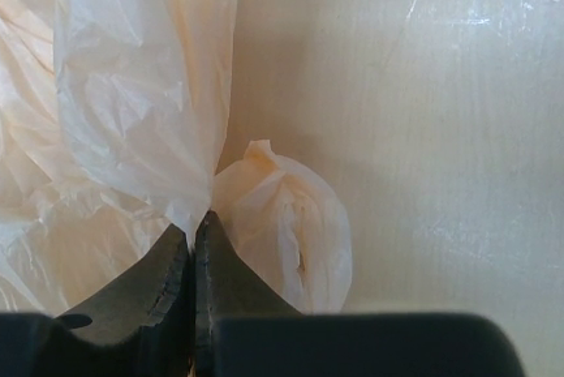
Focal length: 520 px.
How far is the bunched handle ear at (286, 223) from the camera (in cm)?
15.5
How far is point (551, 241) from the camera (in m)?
0.154
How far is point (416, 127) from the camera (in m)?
0.159
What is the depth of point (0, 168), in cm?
18.7
